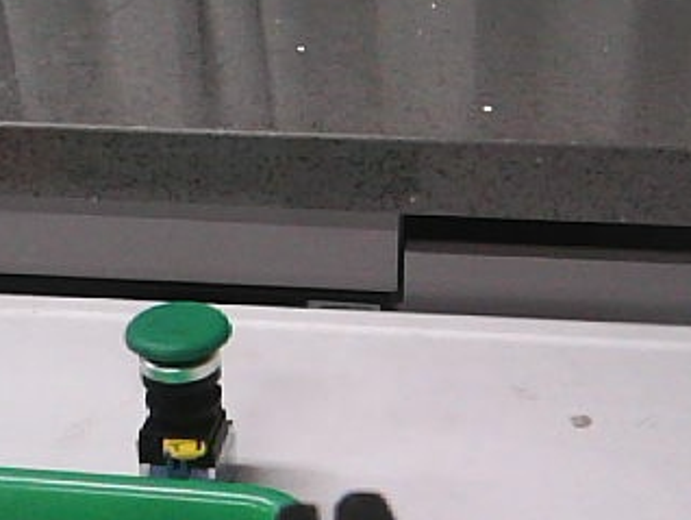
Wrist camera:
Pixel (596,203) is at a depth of 51.0 cm.
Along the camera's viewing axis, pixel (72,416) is 47.1 cm out.
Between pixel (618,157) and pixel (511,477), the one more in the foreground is pixel (511,477).
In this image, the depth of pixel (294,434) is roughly 45.8 cm.
